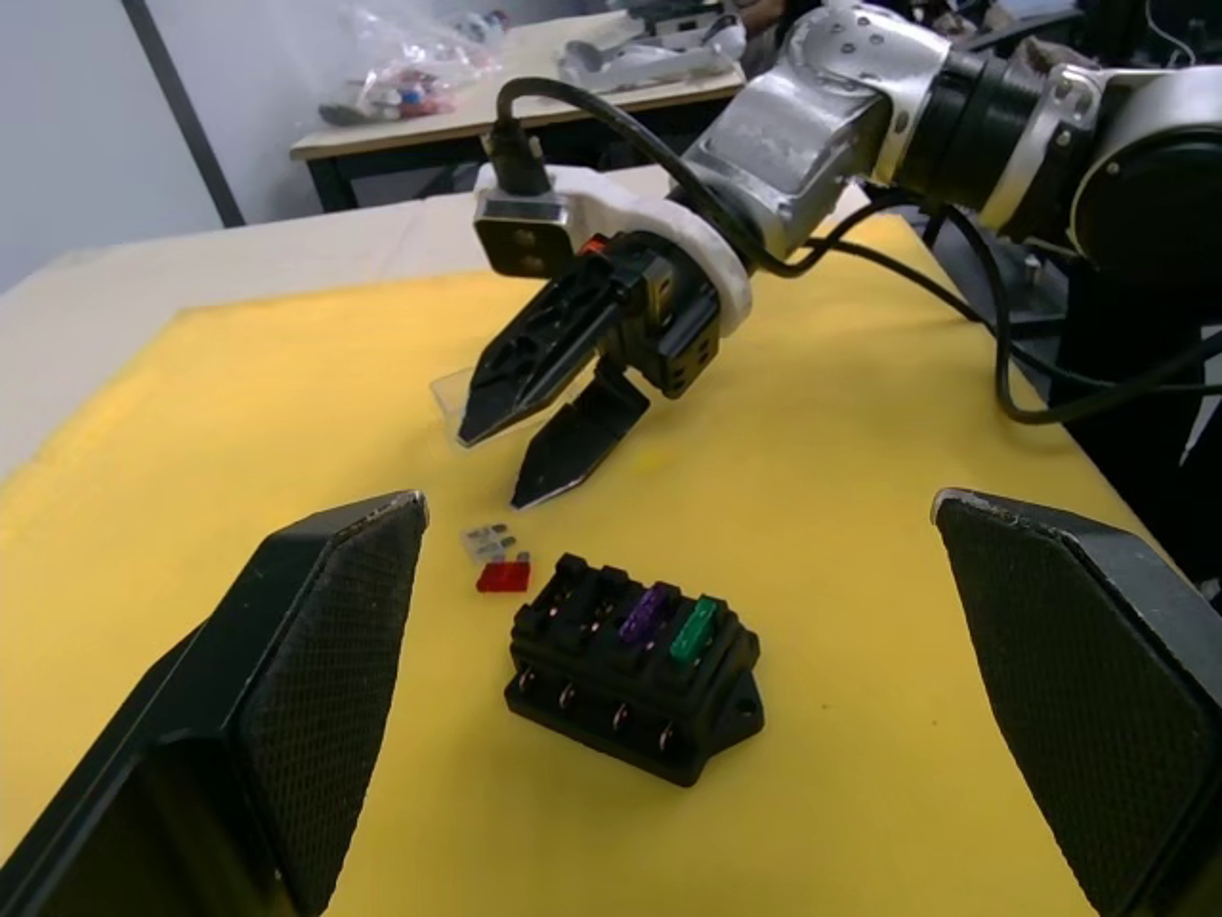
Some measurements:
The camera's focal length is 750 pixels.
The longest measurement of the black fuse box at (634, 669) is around 2.9 inches.
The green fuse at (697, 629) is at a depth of 7.9 inches.
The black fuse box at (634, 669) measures 1.9 inches across.
